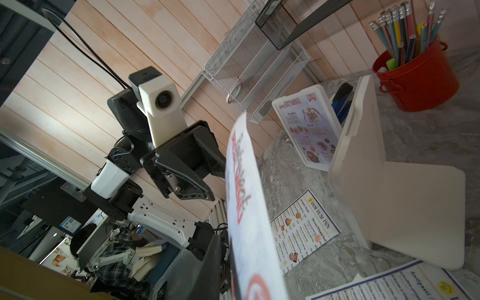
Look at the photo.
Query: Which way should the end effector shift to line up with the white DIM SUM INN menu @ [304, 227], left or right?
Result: Pretty sure it's right.
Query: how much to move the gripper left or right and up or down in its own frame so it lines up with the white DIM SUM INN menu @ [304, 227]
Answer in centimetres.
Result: It's 18.0 cm right and 26.0 cm down in the gripper's frame.
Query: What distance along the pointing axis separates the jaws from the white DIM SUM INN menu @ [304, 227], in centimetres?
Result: Looks like 22.7 cm.
